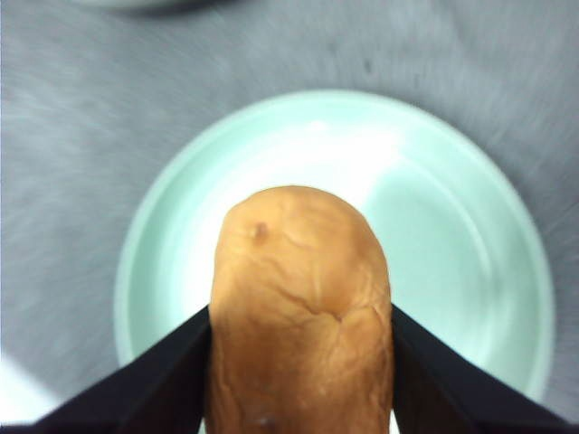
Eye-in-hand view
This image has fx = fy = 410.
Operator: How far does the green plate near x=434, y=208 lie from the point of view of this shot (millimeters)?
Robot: 202
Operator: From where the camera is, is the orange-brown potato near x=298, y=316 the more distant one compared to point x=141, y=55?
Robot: no
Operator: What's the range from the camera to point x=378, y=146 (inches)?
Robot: 8.2
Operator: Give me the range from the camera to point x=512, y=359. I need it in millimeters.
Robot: 179
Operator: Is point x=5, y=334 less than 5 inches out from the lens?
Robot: no
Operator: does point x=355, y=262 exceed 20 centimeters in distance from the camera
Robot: no
